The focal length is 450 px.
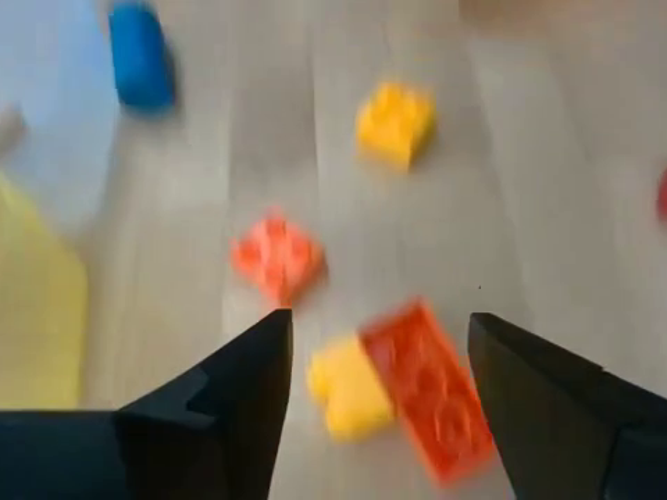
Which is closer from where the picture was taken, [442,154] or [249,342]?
[249,342]

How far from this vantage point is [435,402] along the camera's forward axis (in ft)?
0.561

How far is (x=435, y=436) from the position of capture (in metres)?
0.165

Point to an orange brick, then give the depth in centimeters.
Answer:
[428,386], 17.4 centimeters

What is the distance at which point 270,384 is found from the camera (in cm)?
8.1

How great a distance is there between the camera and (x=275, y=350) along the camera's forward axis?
8.5cm

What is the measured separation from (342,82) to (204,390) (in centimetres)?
23.3

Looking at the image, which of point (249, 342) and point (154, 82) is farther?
point (154, 82)

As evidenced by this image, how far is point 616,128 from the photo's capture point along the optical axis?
240 mm

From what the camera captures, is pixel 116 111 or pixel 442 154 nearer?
pixel 442 154

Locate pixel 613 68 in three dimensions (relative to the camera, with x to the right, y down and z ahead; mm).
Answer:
(160, -104, 257)

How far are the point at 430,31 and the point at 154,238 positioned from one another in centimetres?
20.4

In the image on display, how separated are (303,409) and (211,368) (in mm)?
128

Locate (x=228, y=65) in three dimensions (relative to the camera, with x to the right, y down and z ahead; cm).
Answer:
(-6.4, -11.3, 27.5)

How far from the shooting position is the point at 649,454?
0.170ft

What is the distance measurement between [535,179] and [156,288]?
0.650ft

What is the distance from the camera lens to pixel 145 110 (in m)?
0.260

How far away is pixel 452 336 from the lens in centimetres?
20.0
